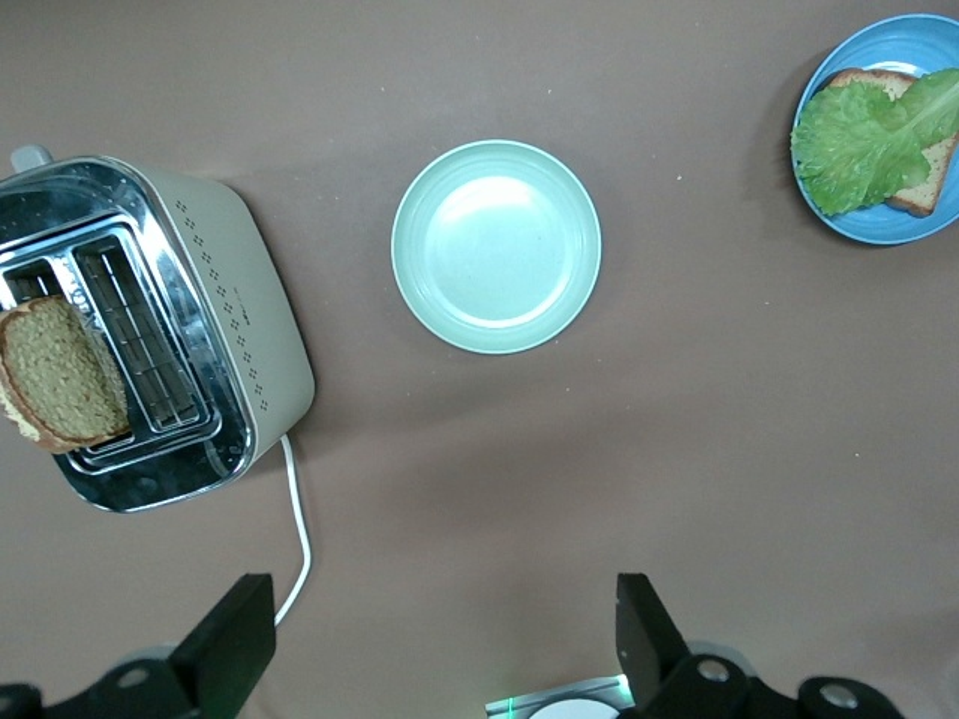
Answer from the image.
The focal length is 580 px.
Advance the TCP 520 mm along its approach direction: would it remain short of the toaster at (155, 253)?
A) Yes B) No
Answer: B) No
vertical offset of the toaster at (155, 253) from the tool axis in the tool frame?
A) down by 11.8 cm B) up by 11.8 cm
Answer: B) up by 11.8 cm
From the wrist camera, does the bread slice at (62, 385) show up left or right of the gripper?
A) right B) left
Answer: B) left
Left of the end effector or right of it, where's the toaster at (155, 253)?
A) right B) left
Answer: B) left
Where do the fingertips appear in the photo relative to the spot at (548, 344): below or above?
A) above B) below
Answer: B) below
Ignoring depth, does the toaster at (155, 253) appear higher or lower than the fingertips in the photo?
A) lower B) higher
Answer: B) higher
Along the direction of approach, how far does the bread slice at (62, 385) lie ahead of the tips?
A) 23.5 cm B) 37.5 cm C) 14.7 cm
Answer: A) 23.5 cm
